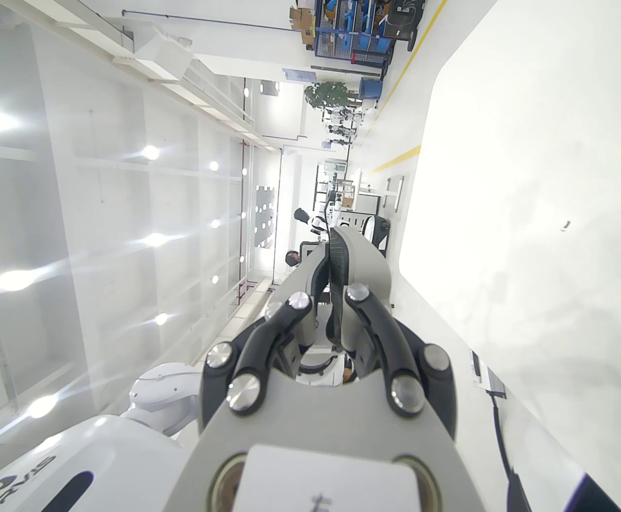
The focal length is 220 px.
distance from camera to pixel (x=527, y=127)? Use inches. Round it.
Somewhere near 11 inches.
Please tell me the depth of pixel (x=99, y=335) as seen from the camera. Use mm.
Maybe 3562 millimeters.
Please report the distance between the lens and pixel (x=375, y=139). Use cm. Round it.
The depth is 474 centimeters.
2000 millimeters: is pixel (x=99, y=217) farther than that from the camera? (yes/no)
Yes.
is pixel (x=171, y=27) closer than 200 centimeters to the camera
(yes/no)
No.
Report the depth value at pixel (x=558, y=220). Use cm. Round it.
I'd estimate 24 centimeters.
